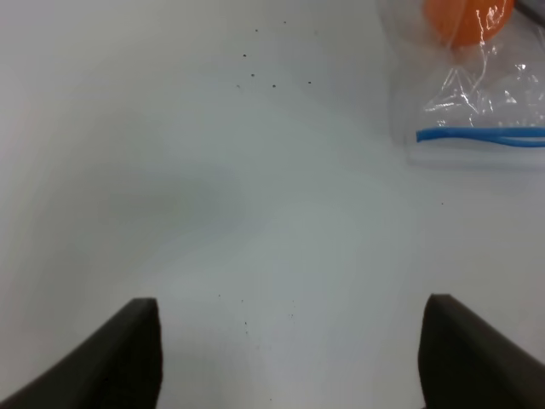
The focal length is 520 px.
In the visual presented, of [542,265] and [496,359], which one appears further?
[542,265]

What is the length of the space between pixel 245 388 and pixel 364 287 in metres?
0.096

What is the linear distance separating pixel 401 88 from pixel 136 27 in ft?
0.605

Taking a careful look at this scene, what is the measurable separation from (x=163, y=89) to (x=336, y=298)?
7.03 inches

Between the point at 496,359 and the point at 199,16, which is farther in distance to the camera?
the point at 199,16

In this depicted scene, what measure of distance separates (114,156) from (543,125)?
0.940 ft

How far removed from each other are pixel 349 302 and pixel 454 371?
0.229 m

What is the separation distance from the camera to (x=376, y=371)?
0.320m

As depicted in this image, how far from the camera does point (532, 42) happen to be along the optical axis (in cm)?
36.2

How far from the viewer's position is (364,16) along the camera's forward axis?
361 millimetres

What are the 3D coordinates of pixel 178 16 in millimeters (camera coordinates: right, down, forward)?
(-64, -126, 357)

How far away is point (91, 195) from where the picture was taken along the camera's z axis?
0.332m

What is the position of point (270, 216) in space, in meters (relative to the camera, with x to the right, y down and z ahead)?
(-0.001, 0.010, 0.335)

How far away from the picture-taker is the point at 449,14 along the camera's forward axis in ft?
1.136

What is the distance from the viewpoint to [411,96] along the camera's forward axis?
35.2cm

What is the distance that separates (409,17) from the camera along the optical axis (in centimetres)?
36.3

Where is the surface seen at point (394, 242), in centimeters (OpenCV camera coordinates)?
(8.0, 2.6, 33.5)

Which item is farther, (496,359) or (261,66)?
(261,66)

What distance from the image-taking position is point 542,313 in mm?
331

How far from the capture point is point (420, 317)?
12.90 inches

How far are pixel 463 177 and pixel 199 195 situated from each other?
0.572 ft
